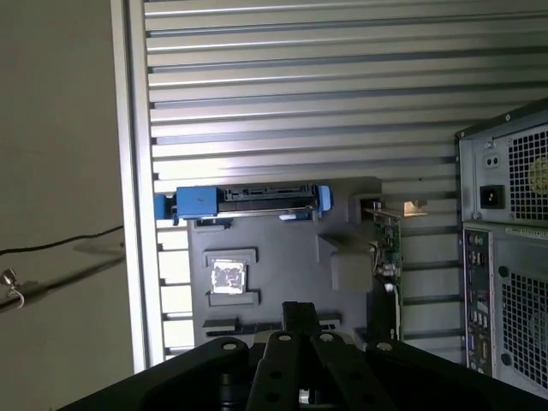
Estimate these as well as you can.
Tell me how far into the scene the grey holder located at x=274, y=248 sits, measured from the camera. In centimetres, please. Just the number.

37.2

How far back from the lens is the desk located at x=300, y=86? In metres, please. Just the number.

0.376

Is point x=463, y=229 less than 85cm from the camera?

yes

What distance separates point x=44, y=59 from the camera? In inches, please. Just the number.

45.8

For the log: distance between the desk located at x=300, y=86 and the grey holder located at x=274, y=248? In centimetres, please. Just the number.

18.3

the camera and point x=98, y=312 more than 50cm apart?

yes

